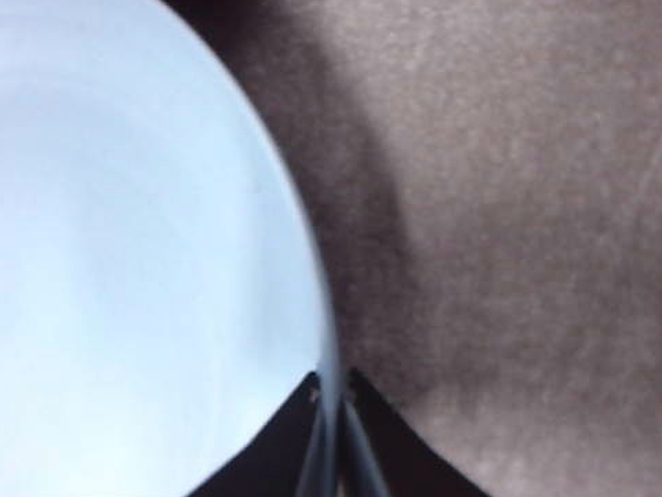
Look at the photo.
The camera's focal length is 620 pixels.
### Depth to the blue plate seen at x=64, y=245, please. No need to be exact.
roughly 164 millimeters

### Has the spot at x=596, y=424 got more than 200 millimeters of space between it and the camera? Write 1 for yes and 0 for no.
0

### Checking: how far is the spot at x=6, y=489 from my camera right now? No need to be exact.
roughly 169 millimeters

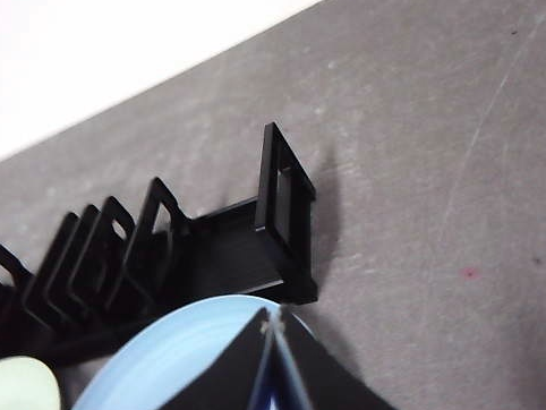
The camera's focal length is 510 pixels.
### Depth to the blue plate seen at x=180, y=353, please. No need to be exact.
roughly 377 millimeters

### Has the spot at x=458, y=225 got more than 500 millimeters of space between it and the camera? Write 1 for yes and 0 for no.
0

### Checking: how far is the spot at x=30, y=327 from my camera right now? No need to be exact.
roughly 484 millimeters

